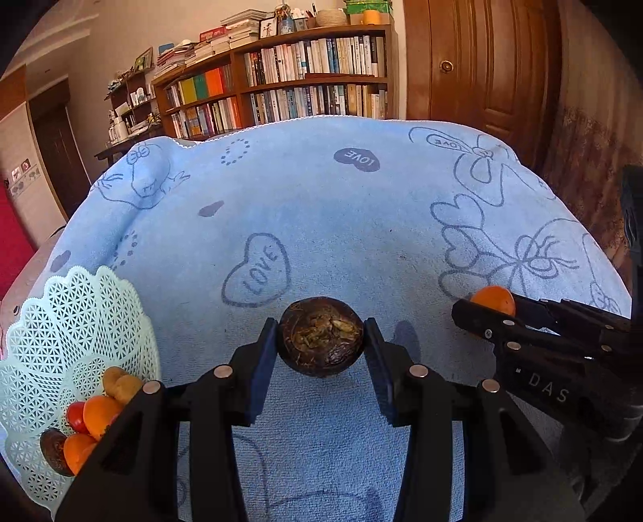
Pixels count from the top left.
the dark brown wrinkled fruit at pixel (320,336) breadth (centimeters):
3.9
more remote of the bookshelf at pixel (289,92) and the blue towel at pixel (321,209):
bookshelf
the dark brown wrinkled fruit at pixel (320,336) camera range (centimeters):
10.2
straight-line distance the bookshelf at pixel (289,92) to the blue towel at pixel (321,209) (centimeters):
117.3
